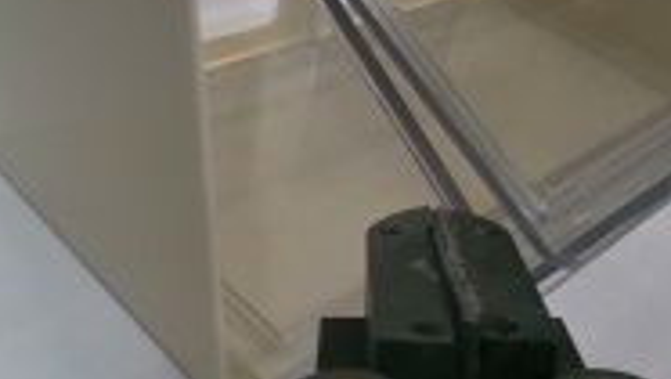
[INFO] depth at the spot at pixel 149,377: 0.180 m
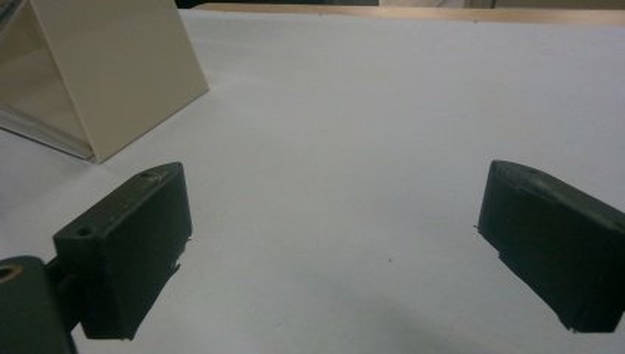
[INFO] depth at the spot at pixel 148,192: 0.076 m
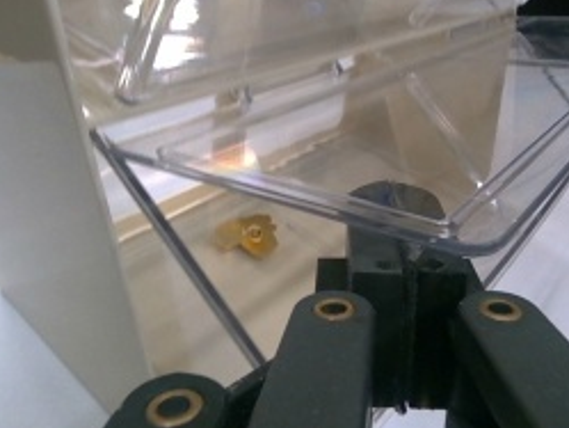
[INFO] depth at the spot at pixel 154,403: 0.062 m
